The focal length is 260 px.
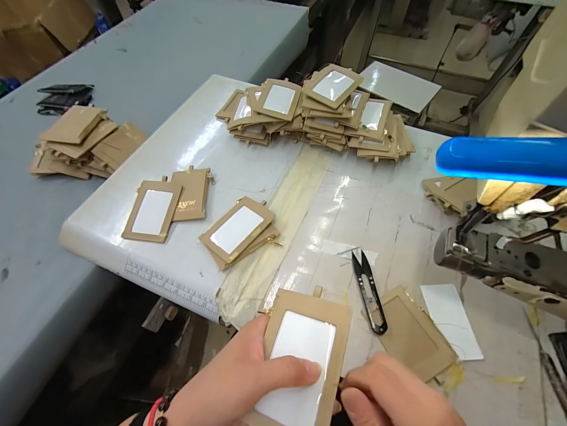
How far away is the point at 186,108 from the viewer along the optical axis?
60.7 centimetres

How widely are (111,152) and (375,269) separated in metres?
0.553

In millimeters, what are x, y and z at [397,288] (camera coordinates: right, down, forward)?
(170, 112, 387)

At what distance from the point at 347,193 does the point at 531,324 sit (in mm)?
319

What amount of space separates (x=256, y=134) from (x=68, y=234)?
38.1 centimetres

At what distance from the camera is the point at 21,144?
61.5cm

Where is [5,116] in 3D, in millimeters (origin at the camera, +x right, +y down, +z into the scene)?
(-726, -251, 677)

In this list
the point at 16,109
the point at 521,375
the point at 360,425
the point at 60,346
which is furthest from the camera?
the point at 16,109

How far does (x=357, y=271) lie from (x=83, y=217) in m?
0.477

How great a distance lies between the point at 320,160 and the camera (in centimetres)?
52.2

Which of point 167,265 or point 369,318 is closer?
point 369,318

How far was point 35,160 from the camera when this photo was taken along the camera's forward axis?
0.550 m

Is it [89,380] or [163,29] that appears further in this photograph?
[163,29]

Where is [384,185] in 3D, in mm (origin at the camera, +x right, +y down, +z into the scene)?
(189, -52, 486)

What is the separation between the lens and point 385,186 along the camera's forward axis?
484mm

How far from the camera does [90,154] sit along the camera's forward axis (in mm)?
515

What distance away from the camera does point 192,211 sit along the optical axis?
1.473 ft

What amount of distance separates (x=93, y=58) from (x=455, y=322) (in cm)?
111.3

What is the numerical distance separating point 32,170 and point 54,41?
104.4 cm

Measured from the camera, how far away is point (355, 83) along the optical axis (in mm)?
467

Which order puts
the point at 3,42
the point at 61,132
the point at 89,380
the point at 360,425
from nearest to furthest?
the point at 360,425, the point at 61,132, the point at 89,380, the point at 3,42

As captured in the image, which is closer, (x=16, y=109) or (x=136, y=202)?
(x=136, y=202)

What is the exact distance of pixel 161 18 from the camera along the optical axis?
954mm
